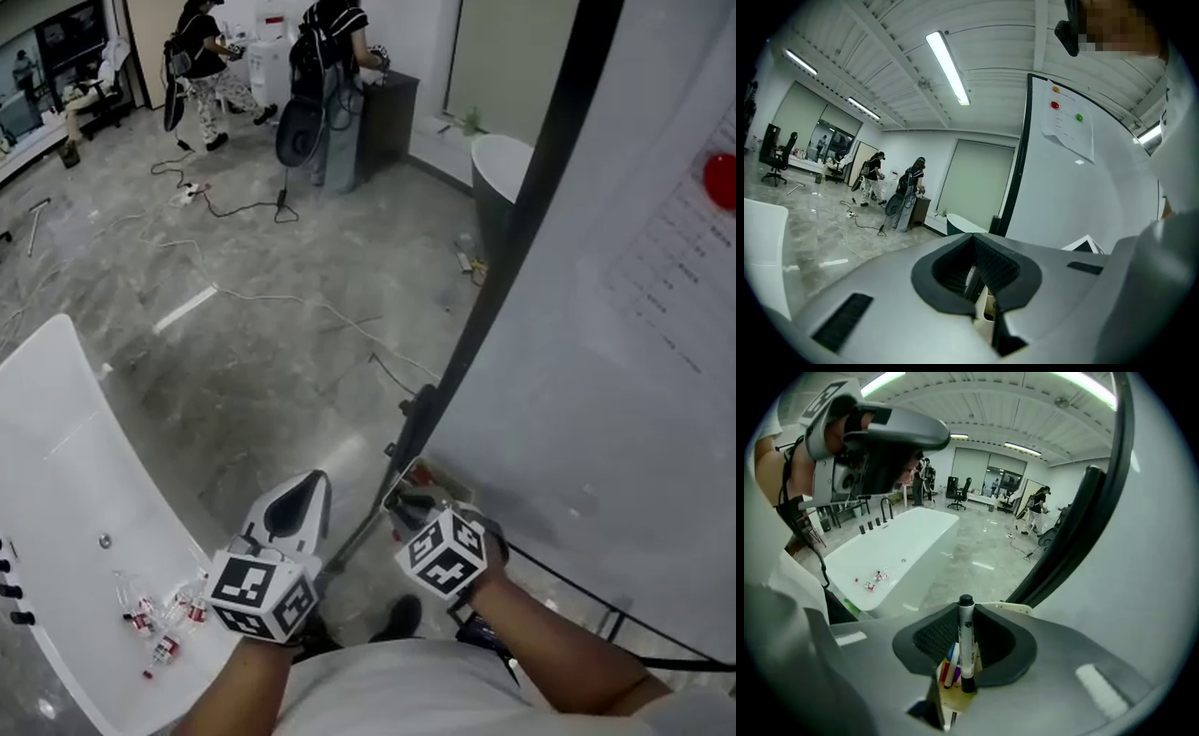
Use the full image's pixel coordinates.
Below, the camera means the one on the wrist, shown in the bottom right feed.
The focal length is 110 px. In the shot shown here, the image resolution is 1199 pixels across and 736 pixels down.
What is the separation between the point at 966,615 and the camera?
3.91 inches

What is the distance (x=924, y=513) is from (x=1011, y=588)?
1705 mm

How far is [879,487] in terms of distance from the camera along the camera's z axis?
9.7 cm

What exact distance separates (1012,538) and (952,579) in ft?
6.693

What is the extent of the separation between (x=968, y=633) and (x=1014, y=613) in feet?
0.185

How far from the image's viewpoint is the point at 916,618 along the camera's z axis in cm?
6.6

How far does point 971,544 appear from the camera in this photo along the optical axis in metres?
2.189

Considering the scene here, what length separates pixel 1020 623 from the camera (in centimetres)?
6.3

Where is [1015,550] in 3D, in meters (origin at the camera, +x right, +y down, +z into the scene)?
(1.034, -0.046, 2.344)

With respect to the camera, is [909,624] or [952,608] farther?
[952,608]

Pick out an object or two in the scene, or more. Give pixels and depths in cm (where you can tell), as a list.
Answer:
- beige holder (955,698)
- black marker (966,645): 9.9 cm
- coloured pens (952,667)

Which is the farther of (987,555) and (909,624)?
(987,555)

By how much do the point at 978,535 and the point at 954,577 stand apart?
1348 mm

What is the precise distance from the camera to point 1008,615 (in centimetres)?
7.7

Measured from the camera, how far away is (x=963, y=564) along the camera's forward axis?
1.694 metres

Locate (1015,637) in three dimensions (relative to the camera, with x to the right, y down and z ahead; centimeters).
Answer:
(2.6, 4.9, 4.9)

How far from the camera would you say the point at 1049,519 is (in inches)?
118.60

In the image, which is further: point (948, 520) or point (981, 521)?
point (981, 521)
